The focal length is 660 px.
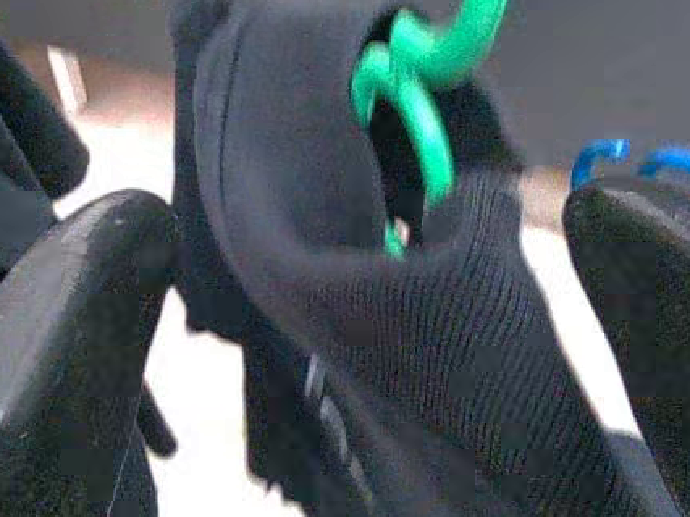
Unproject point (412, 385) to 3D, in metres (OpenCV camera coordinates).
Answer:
(0.010, 0.020, 0.102)

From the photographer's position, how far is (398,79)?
0.115 meters

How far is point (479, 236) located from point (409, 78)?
0.032m

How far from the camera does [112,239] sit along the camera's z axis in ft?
0.255

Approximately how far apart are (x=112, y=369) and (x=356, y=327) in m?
0.043

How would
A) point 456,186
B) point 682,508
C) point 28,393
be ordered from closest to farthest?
point 28,393 < point 682,508 < point 456,186

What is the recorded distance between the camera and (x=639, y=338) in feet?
0.291

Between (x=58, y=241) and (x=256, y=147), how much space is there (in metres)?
0.065

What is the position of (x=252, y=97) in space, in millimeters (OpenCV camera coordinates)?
(-19, -34, 136)

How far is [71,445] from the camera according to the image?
0.064 meters

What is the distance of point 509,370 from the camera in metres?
0.096

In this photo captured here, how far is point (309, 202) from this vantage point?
0.420 feet

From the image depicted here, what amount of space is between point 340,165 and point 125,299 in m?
0.062

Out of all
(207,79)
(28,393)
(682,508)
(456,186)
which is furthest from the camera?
(207,79)

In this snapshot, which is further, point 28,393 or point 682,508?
point 682,508

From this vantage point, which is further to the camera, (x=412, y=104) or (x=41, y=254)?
(x=412, y=104)

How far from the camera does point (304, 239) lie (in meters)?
0.125

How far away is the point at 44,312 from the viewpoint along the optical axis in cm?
6.4

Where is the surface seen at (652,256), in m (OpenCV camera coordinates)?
(0.038, 0.000, 0.085)

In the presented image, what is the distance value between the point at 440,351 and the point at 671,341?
30 mm

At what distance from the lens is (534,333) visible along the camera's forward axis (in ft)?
0.319

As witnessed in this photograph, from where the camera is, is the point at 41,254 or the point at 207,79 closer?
the point at 41,254
